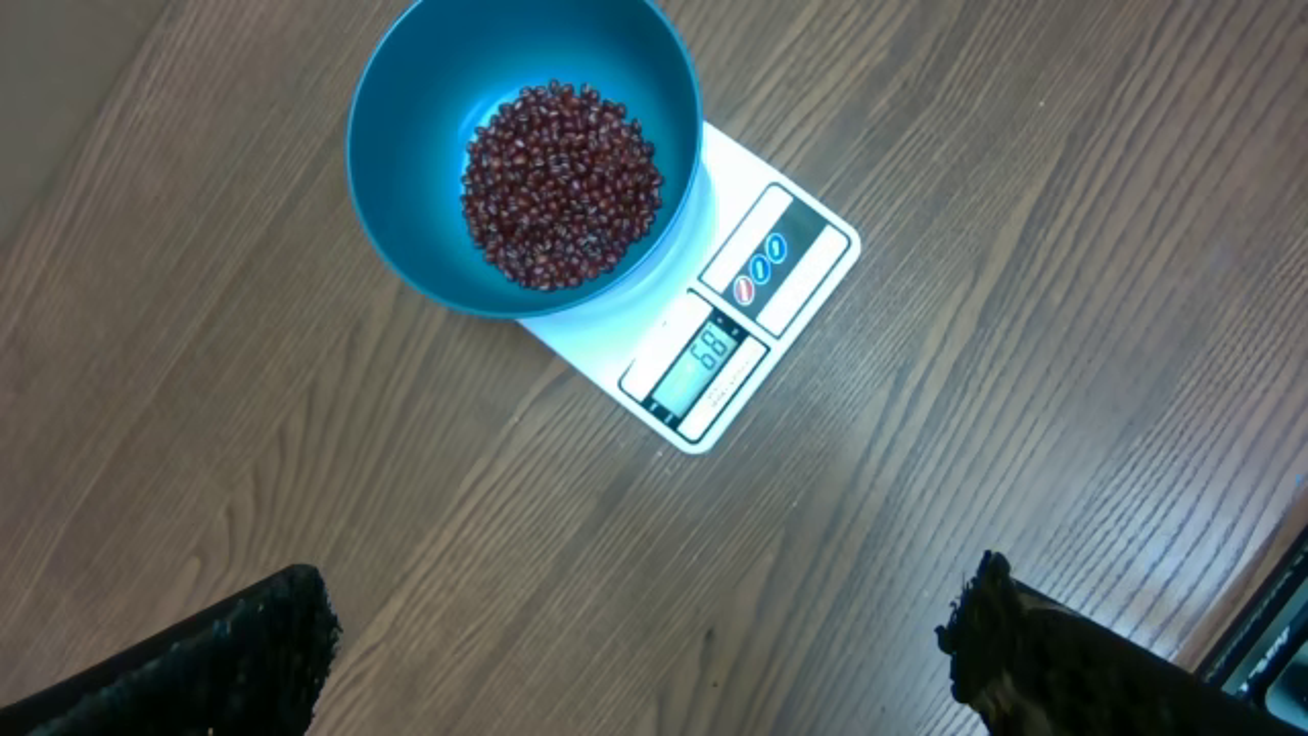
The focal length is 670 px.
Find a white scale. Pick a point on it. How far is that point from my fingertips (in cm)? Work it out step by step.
Where the fingertips would meet: at (649, 605), depth ≈ 9.5 cm
White scale: at (679, 340), depth ≈ 36.4 cm
Ahead = object depth - fingertip depth = 36.4 - 9.5 = 26.9 cm
Right of the fingertips ≈ 1.4 cm
Down from the fingertips ≈ -5.0 cm
Straight-line distance = √(ahead² + right² + down²) = √(26.9² + 1.4² + (-5.0)²) = 27.4 cm
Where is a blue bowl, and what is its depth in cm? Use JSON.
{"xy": [471, 50], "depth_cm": 33.8}
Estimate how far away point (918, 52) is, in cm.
37.4
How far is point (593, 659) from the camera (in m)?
0.38
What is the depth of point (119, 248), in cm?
44.5
